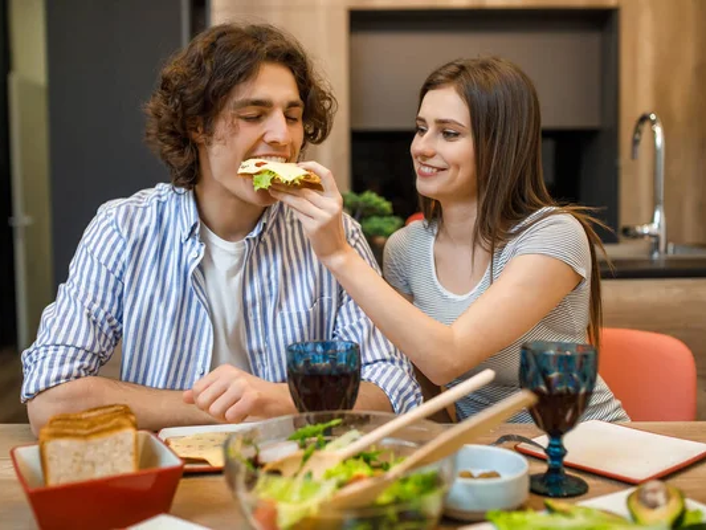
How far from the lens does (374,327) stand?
164cm

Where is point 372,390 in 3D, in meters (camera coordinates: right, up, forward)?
(0.04, -0.23, 1.51)

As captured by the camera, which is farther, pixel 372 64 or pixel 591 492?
pixel 372 64

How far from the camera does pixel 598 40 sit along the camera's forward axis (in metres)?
4.45

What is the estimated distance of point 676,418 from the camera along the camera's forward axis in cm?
173

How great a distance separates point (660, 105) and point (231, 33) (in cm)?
315

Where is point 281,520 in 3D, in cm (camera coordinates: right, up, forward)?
(-6, -23, 73)

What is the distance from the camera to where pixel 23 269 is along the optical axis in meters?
6.14

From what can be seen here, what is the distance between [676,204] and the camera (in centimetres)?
440

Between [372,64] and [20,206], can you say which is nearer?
[372,64]

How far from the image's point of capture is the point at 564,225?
5.55 feet

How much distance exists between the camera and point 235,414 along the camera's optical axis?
1226 mm

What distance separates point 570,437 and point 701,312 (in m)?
1.96

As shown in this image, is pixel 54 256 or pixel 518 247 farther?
pixel 54 256

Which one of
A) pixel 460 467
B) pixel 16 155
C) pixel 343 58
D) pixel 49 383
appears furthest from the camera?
pixel 16 155

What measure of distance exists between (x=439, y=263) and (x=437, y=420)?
38 centimetres

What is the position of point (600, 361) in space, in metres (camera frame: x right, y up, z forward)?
(0.55, -0.21, 1.85)

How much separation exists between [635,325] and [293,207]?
6.19 ft

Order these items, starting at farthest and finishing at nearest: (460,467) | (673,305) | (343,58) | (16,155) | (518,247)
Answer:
(16,155) → (343,58) → (673,305) → (518,247) → (460,467)

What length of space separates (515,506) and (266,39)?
3.88ft

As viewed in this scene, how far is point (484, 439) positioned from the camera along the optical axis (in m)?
1.25

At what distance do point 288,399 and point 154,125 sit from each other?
2.90ft

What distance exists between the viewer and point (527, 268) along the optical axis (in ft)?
5.21
